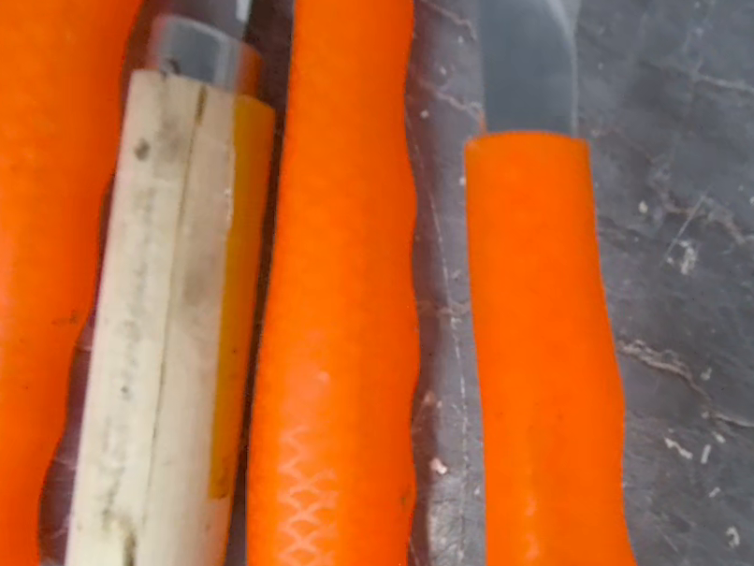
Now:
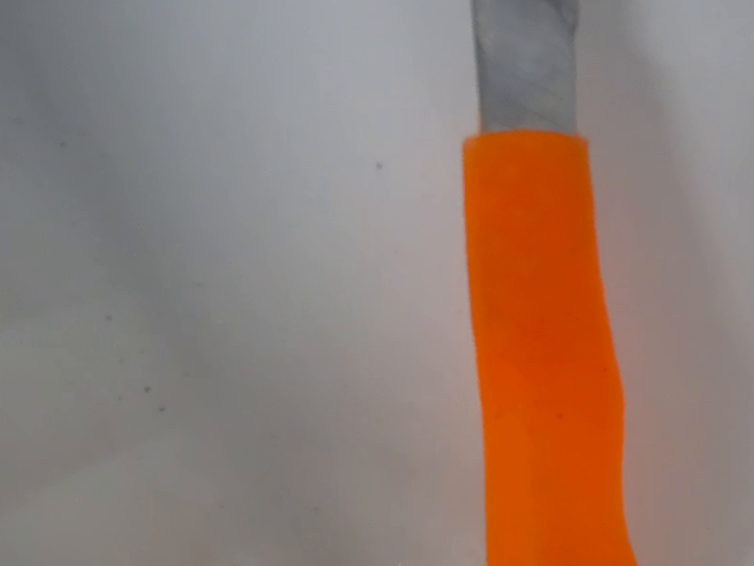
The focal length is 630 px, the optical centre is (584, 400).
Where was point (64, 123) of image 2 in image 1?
out of view
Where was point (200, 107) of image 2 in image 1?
out of view
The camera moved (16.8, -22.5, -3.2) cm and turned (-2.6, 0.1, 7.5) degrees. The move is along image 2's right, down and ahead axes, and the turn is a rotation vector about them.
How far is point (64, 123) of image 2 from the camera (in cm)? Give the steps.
In image 1: out of view, so can't triangulate
Depth ≈ 8.8 cm
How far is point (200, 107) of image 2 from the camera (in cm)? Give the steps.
In image 1: out of view, so can't triangulate
Depth ≈ 8.9 cm
